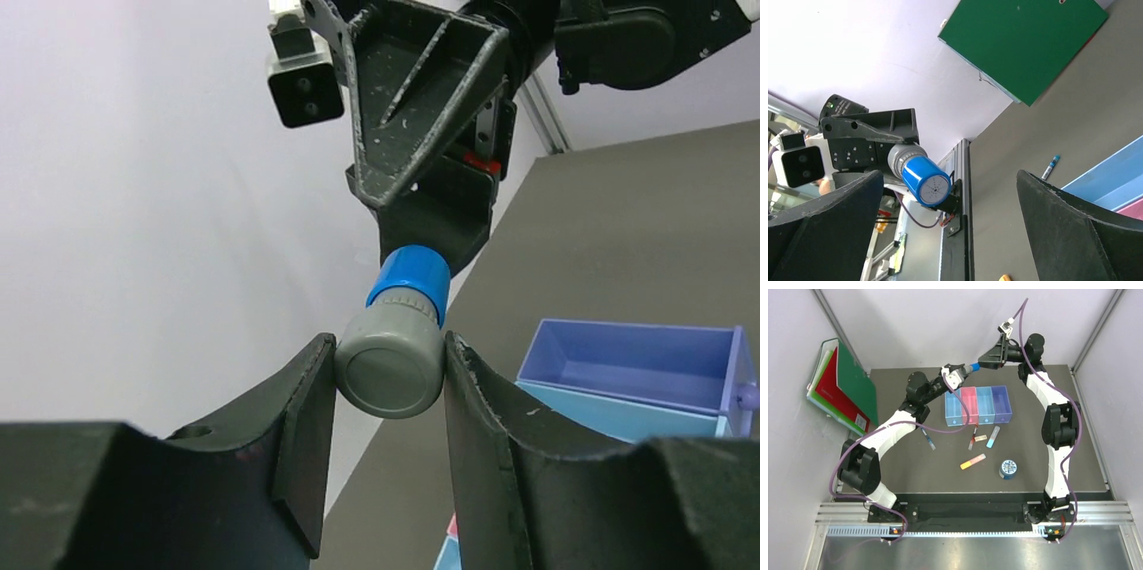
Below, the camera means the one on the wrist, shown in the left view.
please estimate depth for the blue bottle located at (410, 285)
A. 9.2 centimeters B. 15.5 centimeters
B.
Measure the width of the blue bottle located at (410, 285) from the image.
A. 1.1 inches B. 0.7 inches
A.
